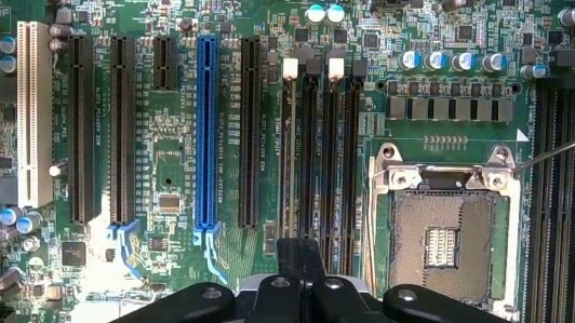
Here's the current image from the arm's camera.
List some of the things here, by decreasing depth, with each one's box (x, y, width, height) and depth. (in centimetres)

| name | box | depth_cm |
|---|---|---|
| black PCIe slot | [279, 79, 17, 159] | 20.8 |
| black PCIe slot | [339, 78, 24, 197] | 20.5 |
| black PCIe slot | [320, 80, 19, 193] | 20.3 |
| black PCIe slot | [239, 38, 23, 190] | 20.2 |
| black PCIe slot | [67, 36, 28, 188] | 20.1 |
| black RAM slot | [152, 36, 26, 55] | 20.1 |
| blue PCIe slot | [195, 36, 23, 194] | 20.0 |
| silver capacitor | [482, 53, 24, 19] | 19.9 |
| silver capacitor | [451, 52, 22, 20] | 19.9 |
| black PCIe slot | [110, 37, 26, 189] | 19.8 |
| black PCIe slot | [298, 75, 21, 164] | 19.7 |
| white PCI slot | [16, 22, 37, 185] | 19.4 |

